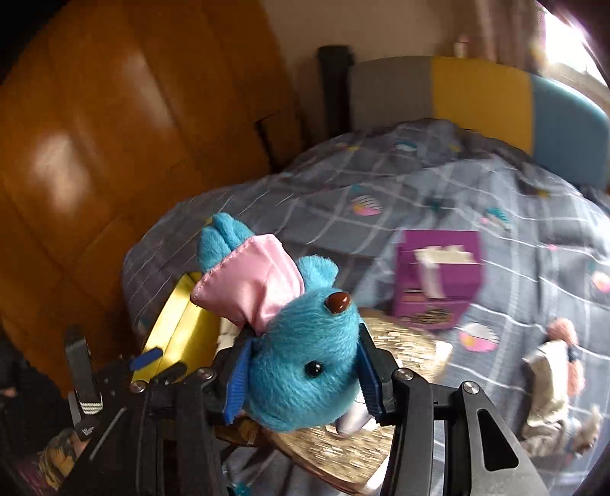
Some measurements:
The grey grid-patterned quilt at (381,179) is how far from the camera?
49.0 cm
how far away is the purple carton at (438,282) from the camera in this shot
20.5 cm
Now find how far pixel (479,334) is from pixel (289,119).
139.7 cm
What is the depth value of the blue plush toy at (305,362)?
9.4 cm
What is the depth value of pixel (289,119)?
120.1 cm
